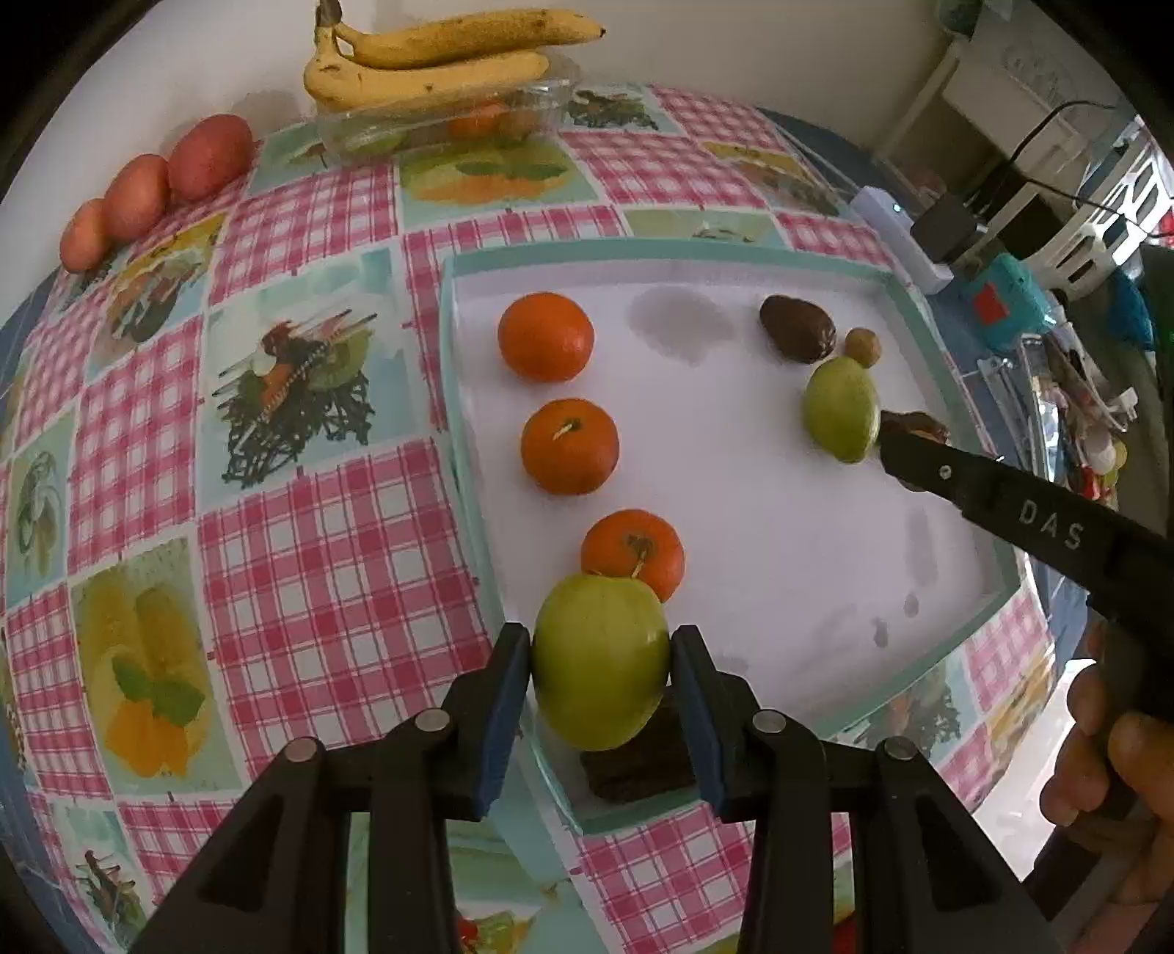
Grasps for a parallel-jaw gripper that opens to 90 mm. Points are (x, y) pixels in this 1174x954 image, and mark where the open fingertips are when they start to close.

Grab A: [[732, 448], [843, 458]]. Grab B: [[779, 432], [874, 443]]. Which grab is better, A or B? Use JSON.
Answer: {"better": "B", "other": "finger_hits_object"}

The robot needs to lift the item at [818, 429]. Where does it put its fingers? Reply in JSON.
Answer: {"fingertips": [[772, 376], [875, 449]]}

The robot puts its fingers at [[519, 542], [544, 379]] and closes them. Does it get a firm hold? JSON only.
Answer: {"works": false, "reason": "blocked"}

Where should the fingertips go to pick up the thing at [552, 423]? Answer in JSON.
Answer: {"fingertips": [[495, 437], [637, 481]]}

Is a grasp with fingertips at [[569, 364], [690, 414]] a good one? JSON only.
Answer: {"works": false, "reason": "finger_hits_object"}

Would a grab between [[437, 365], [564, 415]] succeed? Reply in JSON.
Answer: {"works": false, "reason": "slips"}

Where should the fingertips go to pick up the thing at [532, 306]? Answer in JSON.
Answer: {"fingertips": [[482, 334], [608, 379]]}

